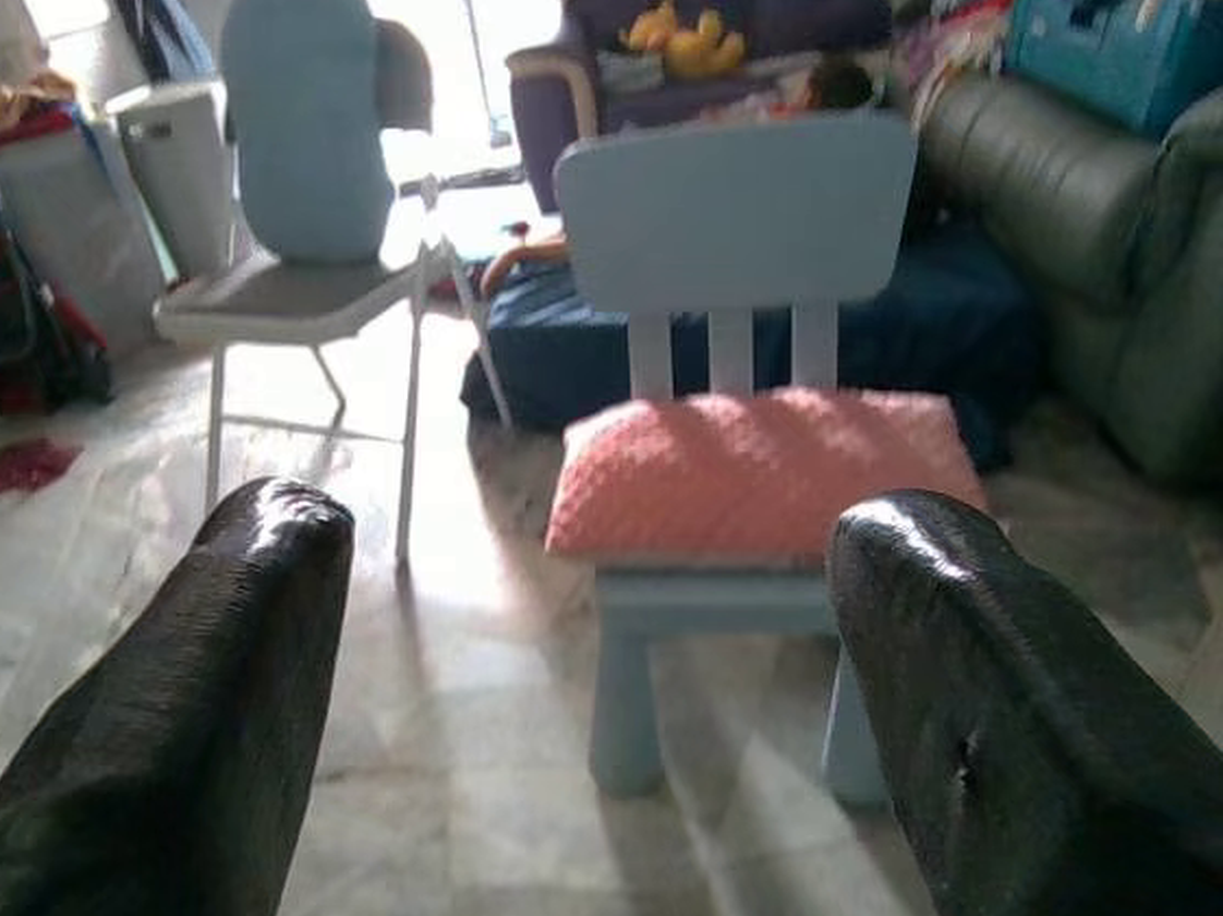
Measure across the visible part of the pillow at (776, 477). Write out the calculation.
Physical size: about 39.7 cm
Edge pixels: (561, 477), (975, 477)
Size in the image = 975 - 561 = 414 px
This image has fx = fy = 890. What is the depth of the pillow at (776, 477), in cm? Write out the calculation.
Distance from the camera = focal length * physical size / size in the image = 890 * 39.7 / 414 = 85.3 cm
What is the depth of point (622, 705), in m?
0.925
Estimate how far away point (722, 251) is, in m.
0.922
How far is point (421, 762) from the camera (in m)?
1.051
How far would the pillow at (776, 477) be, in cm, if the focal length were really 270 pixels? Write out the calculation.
Distance from the camera = focal length * physical size / size in the image = 270 * 39.7 / 414 = 25.9 cm
